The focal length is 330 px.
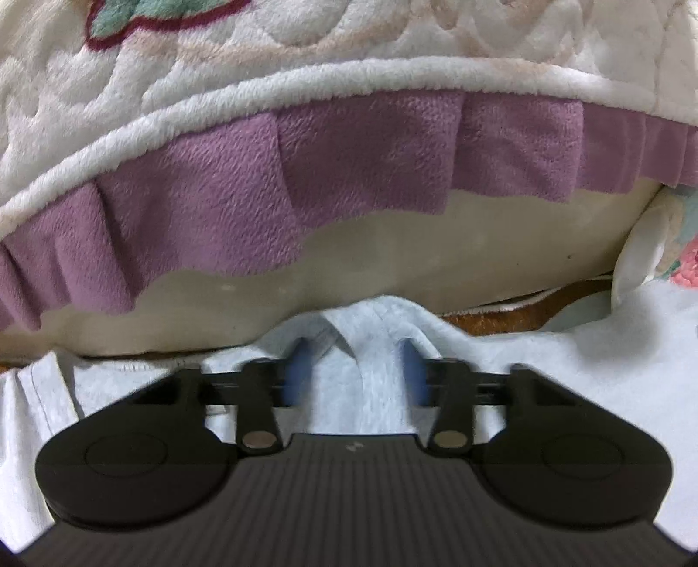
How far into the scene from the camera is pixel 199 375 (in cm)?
8.9

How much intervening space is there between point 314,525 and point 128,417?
0.170 feet

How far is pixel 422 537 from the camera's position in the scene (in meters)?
0.04

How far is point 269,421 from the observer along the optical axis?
6.9cm

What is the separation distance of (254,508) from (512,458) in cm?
5.0

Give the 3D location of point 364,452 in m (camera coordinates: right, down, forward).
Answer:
(0.002, 0.037, 0.059)

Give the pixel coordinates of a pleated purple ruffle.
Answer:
(306,183)

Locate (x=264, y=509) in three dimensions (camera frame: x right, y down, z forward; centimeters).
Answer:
(-1.5, 4.0, 4.2)

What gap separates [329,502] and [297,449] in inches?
0.62

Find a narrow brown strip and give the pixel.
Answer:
(502, 314)

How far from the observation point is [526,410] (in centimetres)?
6.7

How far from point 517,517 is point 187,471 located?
6.0 centimetres

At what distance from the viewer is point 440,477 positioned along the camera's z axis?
5.1 centimetres

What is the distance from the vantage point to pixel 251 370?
9.7 centimetres

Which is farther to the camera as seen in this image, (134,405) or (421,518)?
(134,405)

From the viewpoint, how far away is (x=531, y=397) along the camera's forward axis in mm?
75

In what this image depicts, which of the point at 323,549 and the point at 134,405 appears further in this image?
the point at 134,405

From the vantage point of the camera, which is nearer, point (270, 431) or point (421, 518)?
point (421, 518)

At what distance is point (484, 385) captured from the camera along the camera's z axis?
0.288 ft

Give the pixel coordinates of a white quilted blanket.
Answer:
[218, 66]
